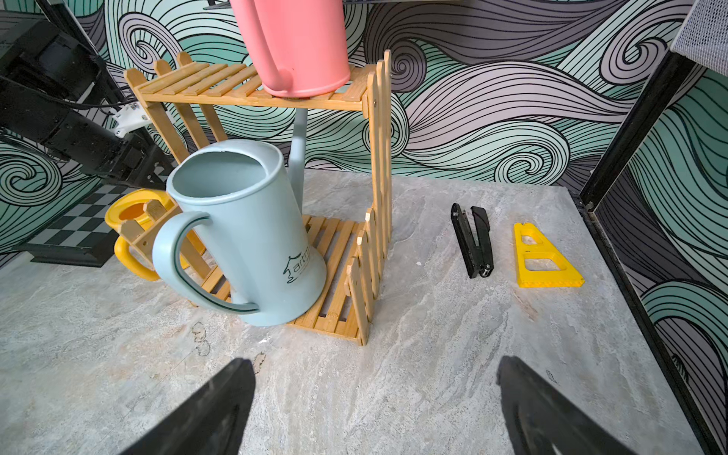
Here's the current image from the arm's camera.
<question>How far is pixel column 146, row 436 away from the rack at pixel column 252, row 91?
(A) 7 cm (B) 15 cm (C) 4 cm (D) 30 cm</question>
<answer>D</answer>
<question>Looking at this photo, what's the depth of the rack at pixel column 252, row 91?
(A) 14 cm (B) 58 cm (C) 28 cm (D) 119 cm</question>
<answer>C</answer>
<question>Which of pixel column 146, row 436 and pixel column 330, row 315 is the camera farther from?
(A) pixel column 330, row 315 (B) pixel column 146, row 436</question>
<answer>A</answer>
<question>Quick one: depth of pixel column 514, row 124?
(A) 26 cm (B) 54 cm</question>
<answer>B</answer>
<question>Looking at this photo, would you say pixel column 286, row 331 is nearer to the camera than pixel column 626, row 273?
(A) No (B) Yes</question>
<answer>B</answer>
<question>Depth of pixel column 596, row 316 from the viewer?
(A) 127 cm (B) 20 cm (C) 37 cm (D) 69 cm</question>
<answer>C</answer>
